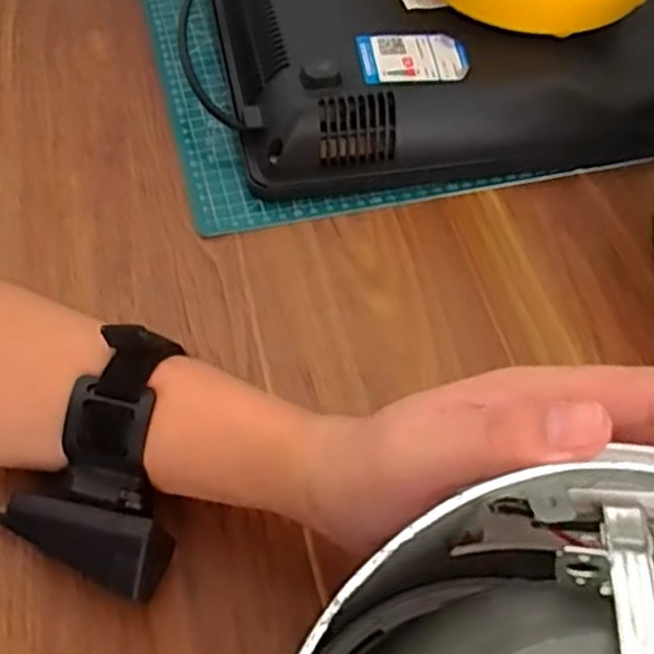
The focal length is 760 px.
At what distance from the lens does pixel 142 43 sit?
1.780ft

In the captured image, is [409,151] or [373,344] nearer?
[373,344]

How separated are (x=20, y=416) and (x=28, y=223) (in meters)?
0.17

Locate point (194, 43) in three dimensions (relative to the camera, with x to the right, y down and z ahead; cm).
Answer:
(-9.8, -21.2, 54.0)

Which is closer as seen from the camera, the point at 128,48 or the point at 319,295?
the point at 319,295

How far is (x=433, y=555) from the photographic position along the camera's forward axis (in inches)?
11.88

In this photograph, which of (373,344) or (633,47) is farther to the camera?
(633,47)

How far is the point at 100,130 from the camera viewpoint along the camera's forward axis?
48.8cm

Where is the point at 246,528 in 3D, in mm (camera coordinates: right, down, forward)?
(-38, 91, 361)

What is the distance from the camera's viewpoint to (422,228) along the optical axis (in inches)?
18.68

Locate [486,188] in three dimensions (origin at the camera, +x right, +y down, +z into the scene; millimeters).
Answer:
(100, -90, 497)

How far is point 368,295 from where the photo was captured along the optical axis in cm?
44.6

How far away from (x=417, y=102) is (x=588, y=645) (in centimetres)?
32.5

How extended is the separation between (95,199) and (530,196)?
0.902ft

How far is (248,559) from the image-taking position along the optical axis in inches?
14.01

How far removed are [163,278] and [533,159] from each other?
0.811 ft

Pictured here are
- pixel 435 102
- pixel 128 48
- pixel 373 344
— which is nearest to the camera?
pixel 373 344

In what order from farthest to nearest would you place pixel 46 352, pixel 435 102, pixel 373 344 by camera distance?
pixel 435 102
pixel 373 344
pixel 46 352

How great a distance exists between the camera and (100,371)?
323mm

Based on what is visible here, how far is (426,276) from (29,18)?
36.6 cm

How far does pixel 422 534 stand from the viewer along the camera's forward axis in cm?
22.7

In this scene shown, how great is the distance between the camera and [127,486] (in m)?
0.33

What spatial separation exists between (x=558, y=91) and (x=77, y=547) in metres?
0.39
